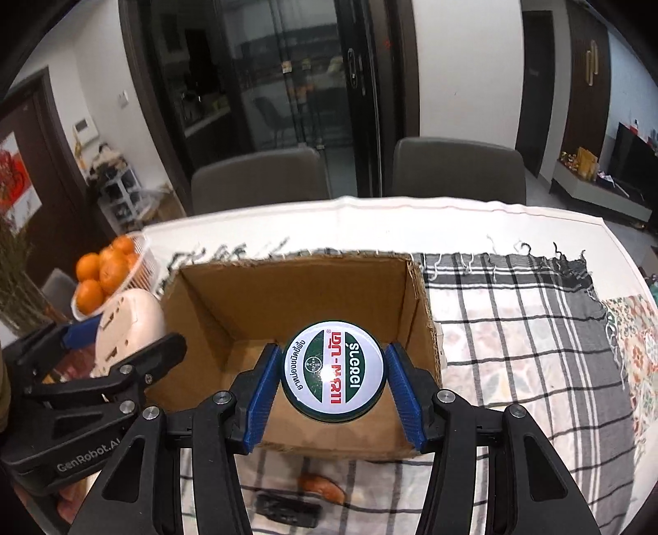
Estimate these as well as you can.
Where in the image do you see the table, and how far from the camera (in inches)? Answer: x=370, y=218, 18.9 in
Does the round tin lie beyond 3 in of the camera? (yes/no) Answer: yes
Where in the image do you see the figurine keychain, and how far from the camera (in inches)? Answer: I'd need a view that shows the figurine keychain, and this one doesn't.
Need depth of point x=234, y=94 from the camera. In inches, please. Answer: I'd say 40.1 in.
